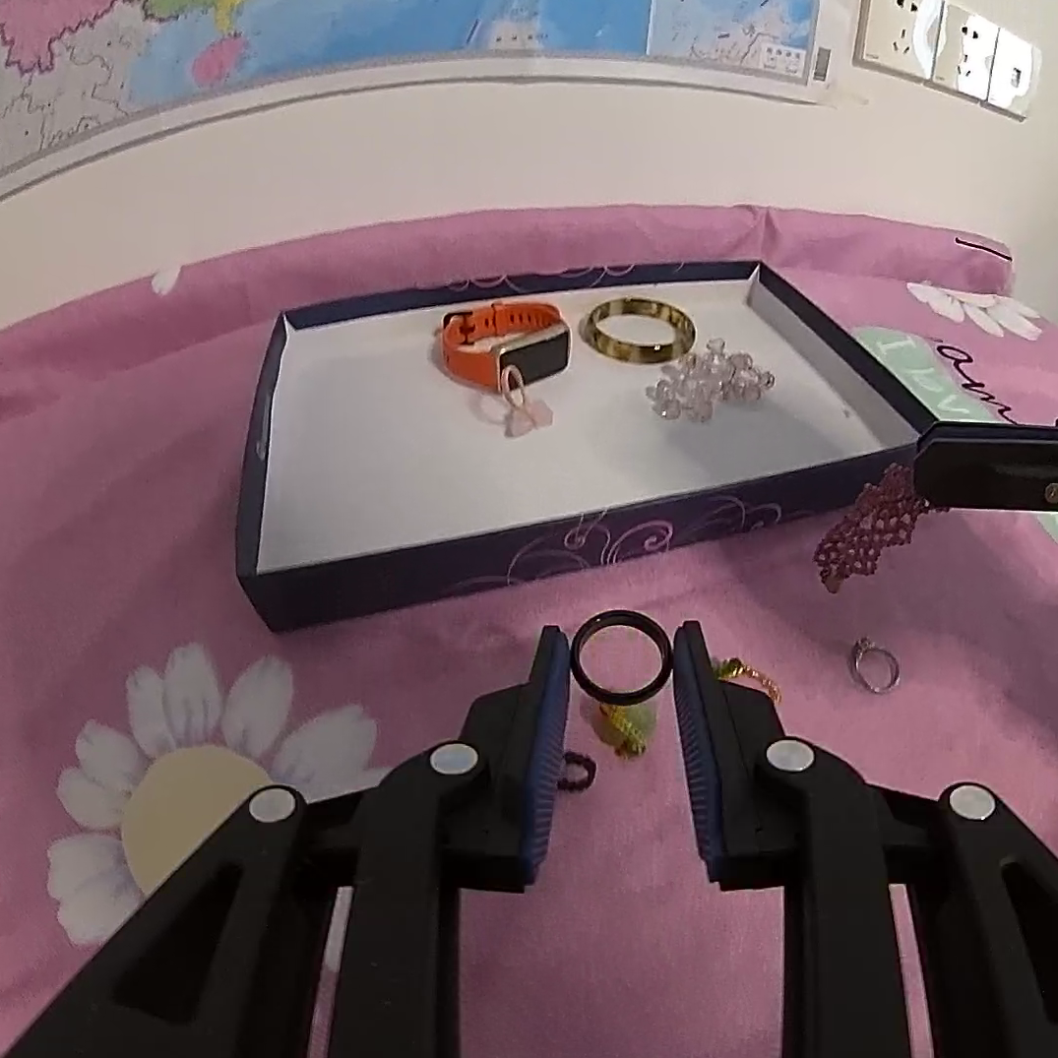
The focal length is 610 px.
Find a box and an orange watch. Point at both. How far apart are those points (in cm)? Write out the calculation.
Box: pixel (384, 487), depth ≈ 23.7 cm
Orange watch: pixel (537, 341), depth ≈ 28.2 cm
Difference across the image ≈ 9.1 cm
Depth difference = 28.2 − 23.7 = 4.5 cm
Straight-line distance = √(difference across the image² + depth difference²) = √(9.1² + 4.5²) = 10.2 cm
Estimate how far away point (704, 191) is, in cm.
41.7
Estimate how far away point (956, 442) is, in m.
0.14
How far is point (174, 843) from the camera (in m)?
0.12
